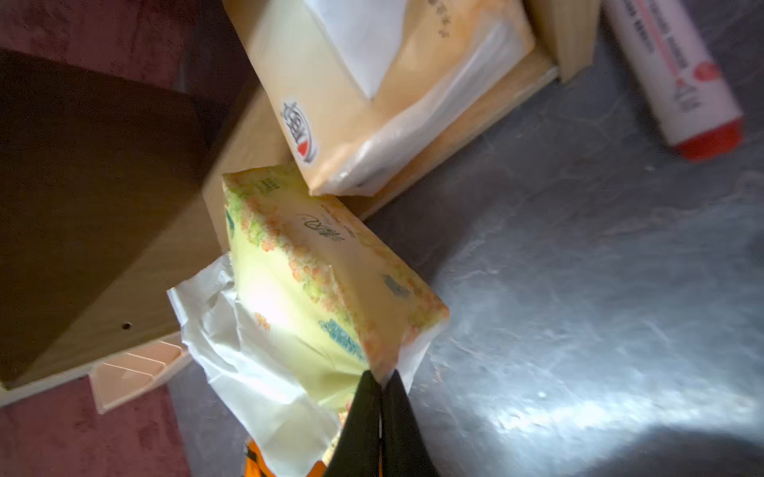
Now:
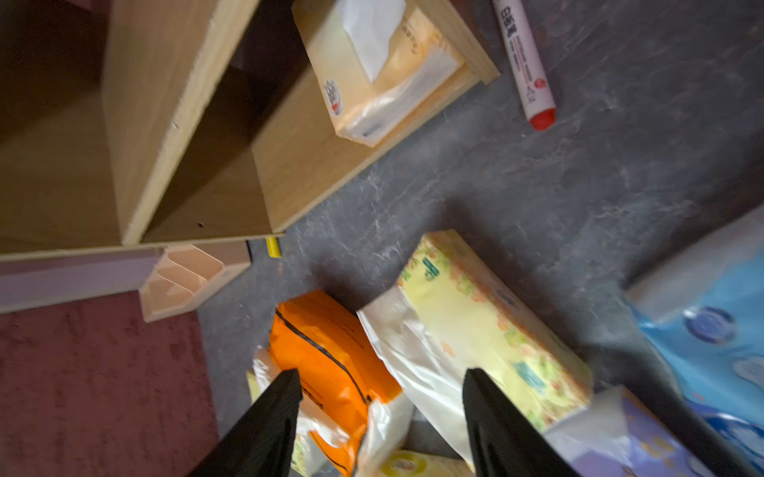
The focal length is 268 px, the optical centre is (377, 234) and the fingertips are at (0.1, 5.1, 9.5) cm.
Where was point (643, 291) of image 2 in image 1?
out of view
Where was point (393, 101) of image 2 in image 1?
[412, 131]
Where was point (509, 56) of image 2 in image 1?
[621, 25]
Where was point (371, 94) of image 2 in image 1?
[370, 122]
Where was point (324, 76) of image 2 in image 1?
[279, 95]
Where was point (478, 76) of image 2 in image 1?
[558, 69]
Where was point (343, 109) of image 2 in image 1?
[318, 152]
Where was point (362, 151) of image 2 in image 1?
[356, 201]
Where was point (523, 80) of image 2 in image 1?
[662, 68]
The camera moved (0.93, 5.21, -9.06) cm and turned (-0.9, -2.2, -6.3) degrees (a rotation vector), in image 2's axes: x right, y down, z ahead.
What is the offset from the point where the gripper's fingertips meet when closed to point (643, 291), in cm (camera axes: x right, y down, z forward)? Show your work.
In image 1: out of view, so can't triangulate
Depth ~ 13.8 cm
Right of the camera ~ 13.8 cm
Down from the camera ~ 2.8 cm
Offset = (right, down, depth) - fingertips = (13.8, 2.8, 13.8) - (0.1, 5.1, 9.5) = (13.7, -2.3, 4.3) cm
Between the fingers? no
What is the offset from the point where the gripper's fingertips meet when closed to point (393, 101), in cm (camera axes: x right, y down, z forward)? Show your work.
In image 1: (412, 131)
Lens distortion: small
With the camera's turn undone = (412, 131) rotated by (0.9, 2.2, 6.3) degrees = (434, 131)
Parallax in x = 434 - 393 = 41 px
Pixels from centre = 434 - 377 = 57 px
Depth = (focal length * move right - pixels from centre * move ahead) / parallax = (268 * 0.93 - 57 * (-9.06)) / 41 = (249.24 - (-516.42)) / 41 = 765.66 / 41 = 18.7 cm
Right of the camera ~ 1.2 cm
Down from the camera ~ -8.7 cm
Offset = (right, down, depth) - fingertips = (1.2, -8.7, 18.7) - (0.1, 5.1, 9.5) = (1.1, -13.8, 9.2) cm
Between the fingers? no
